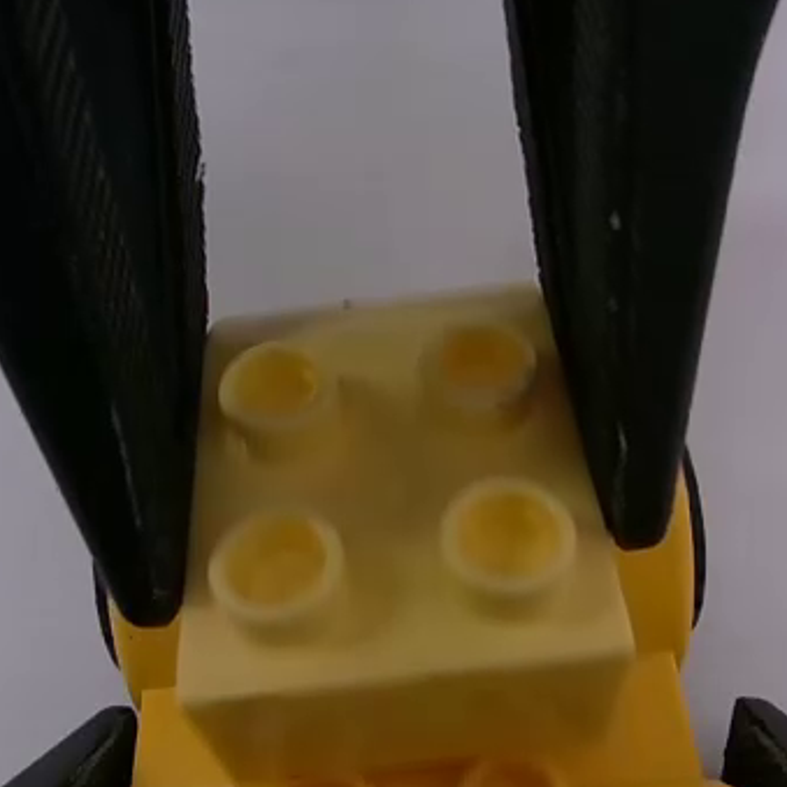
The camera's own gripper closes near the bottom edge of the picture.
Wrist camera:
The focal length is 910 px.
The move that takes the tool tip to the block located at x=400, y=600, in its own frame, is 0.003 m to the left, 0.030 m up and 0.013 m back.
